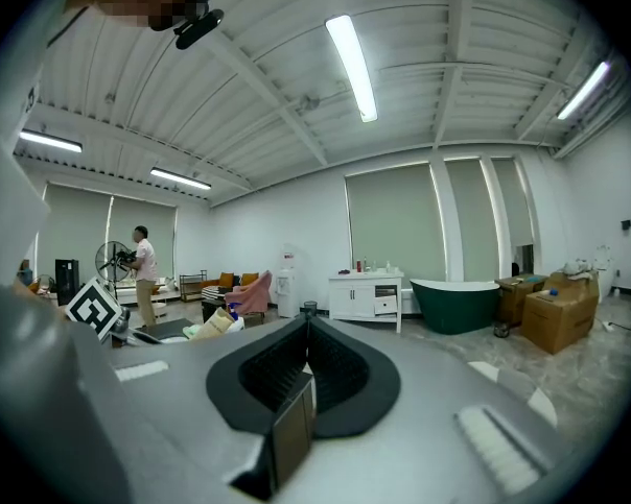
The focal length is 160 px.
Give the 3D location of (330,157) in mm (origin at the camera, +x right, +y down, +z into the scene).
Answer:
(350, -2123, 3177)

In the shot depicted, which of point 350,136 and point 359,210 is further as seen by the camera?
point 359,210

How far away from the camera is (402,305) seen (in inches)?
106.78

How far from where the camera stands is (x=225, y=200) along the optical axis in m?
4.596

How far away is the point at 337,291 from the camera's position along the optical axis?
2.707 metres

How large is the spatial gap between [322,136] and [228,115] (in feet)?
5.599

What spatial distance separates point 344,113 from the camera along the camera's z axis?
6.639 feet

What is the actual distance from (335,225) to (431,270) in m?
2.168

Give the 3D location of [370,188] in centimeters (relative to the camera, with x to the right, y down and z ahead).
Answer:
(120.4, -138.1, 319.0)

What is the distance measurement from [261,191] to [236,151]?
1517 mm

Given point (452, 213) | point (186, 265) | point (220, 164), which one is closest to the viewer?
point (452, 213)

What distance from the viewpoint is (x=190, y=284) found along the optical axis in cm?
411.1

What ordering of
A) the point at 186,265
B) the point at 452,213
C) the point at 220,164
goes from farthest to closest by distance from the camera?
1. the point at 186,265
2. the point at 220,164
3. the point at 452,213

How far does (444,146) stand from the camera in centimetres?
243.4

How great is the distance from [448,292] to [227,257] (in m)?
5.444

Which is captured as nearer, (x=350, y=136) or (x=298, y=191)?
(x=350, y=136)

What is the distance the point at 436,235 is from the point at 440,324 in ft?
5.480

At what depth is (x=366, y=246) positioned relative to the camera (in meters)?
3.201

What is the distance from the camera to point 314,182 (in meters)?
3.585

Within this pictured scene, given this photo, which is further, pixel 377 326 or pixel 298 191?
pixel 298 191

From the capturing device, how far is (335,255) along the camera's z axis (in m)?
3.346

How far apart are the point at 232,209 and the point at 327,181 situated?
3.219 metres

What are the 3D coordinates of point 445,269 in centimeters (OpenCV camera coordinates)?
(253.3, 37.3, 259.2)
